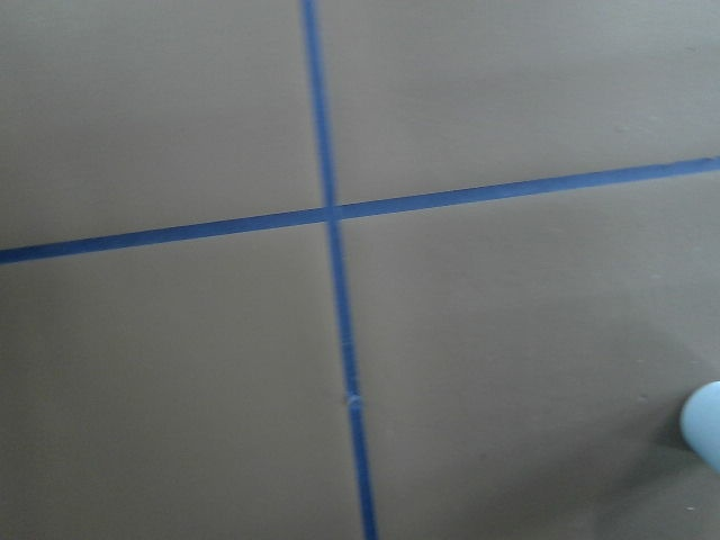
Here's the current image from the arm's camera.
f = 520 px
Tell me the distance from the camera to pixel (41,255).
[1] 23.1 cm [2] 37.3 cm
Answer:
[2] 37.3 cm
does the camera sit more than 80 cm from pixel (593,145)
[1] No [2] Yes
Answer:
[1] No
Give me the depth of pixel (232,476).
[1] 38.1 cm [2] 77.8 cm [3] 54.4 cm [4] 111.1 cm
Answer:
[1] 38.1 cm
Find the distance between pixel (525,268) and the camera.
[1] 17.5 cm [2] 78.8 cm [3] 37.2 cm [4] 8.3 cm
Answer:
[3] 37.2 cm
